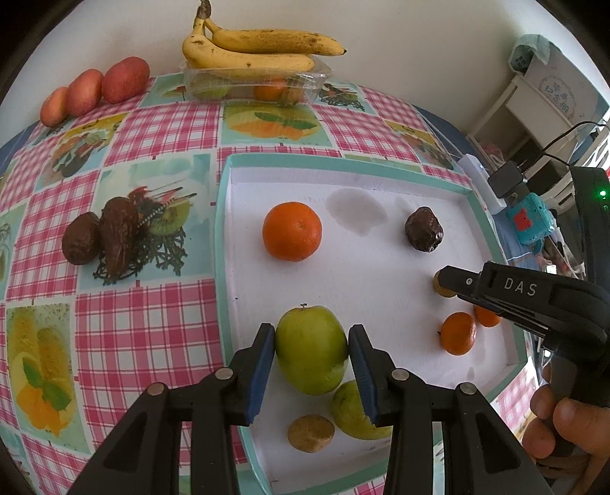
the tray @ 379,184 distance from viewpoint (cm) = 22
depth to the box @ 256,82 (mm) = 201
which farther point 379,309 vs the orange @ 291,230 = point 379,309
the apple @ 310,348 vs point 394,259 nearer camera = apple @ 310,348
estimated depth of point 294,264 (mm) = 165
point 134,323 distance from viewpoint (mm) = 120
